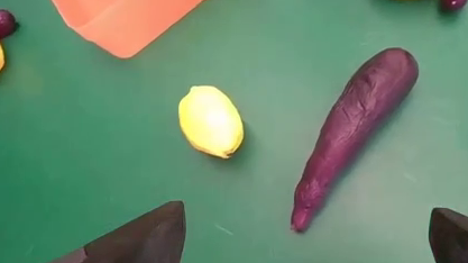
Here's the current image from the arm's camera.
Query: When adding a border on one side to centre the eggplant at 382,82, which side is left without a border, right or left?
Result: left
Query: Which side of the yellow lemon-like fruit at 210,119 needs a block so the eggplant can't slide sideways into it, left or right, from the camera's view?
Result: right
Query: If you push the yellow lemon-like fruit at 210,119 sideways from its left side, as seen from the camera, does it move away from the gripper or toward the gripper?
Result: toward the gripper
